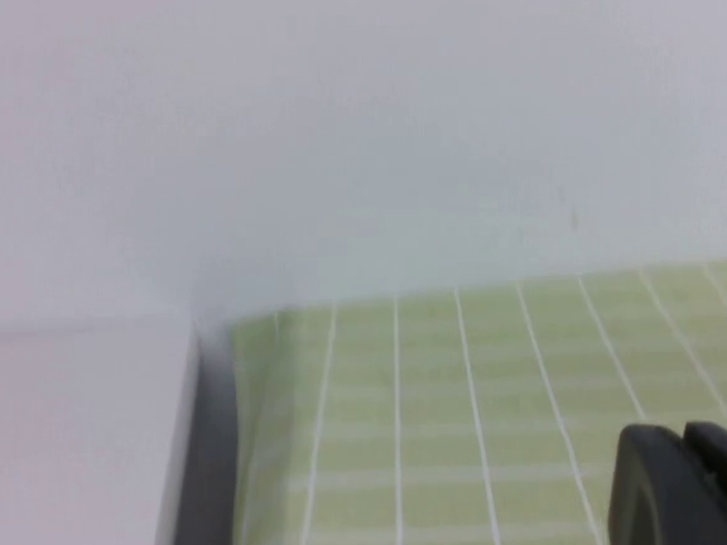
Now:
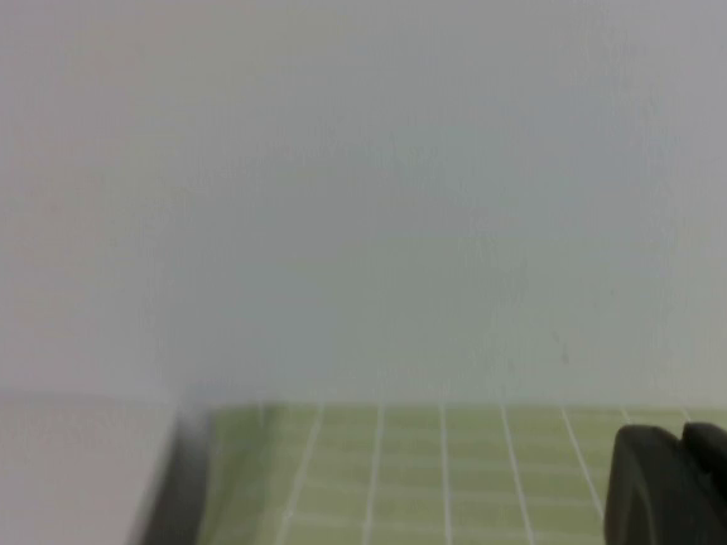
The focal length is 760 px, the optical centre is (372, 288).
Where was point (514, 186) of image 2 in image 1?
[506, 44]
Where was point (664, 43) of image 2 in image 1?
out of view
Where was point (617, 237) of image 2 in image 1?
[621, 88]
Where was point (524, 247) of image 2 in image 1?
[523, 111]
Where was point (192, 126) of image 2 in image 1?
[157, 19]
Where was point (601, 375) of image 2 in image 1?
[613, 235]
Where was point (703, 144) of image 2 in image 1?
out of view
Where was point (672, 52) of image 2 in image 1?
out of view
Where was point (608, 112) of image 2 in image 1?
out of view
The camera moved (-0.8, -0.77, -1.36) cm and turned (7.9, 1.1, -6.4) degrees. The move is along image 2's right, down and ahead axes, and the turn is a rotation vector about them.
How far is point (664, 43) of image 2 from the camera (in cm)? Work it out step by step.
In image 1: out of view, so can't triangulate
Depth by eye ~ 53.3 cm
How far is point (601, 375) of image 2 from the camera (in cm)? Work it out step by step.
In image 1: (613, 235)
Lens distortion: small
With the camera's turn undone = (613, 235) rotated by (-7.9, -1.1, 6.4) degrees = (596, 366)
Shift in y = 366 - 375 = -9 px, too small to triangulate
Depth by eye ~ 62.4 cm
